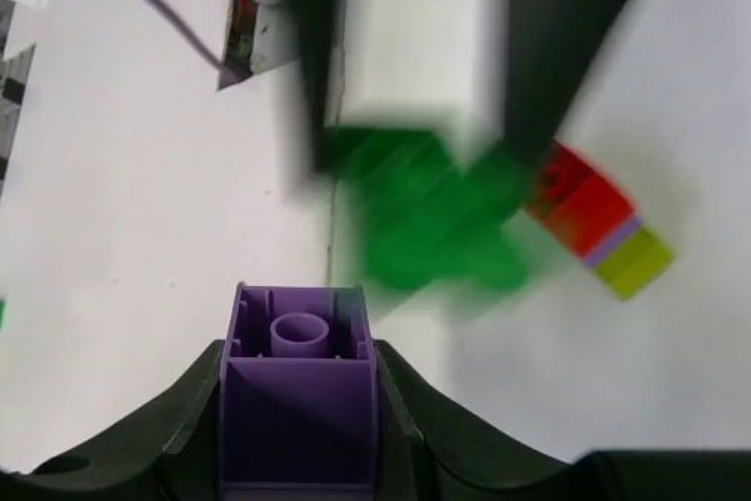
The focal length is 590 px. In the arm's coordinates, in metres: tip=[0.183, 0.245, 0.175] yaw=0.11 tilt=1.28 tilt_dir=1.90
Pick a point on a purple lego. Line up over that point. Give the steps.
Purple lego: at (298, 415)
Spot straight below the gripper: (297, 358)
Error right in the picture ≈ 0.017 m
Error up in the picture ≈ -0.017 m
Picture right, in the arm's axes = (cos(yaw), sin(yaw)) = (cos(0.11), sin(0.11)) = (0.994, 0.110)
Picture up, in the arm's axes = (-sin(yaw), cos(yaw)) = (-0.110, 0.994)
Move = error right × picture right + error up × picture up = 0.017 × (0.994, 0.110) + (-0.017) × (-0.110, 0.994) = (0.019, -0.015) m
Target = tip + move = (0.183, 0.245) + (0.019, -0.015) = (0.202, 0.230) m
Length of the move = √(0.019² + (-0.015)²) = 0.024 m
Lined up already (within 0.02 m)? 0.024 ≥ 0.02, so no
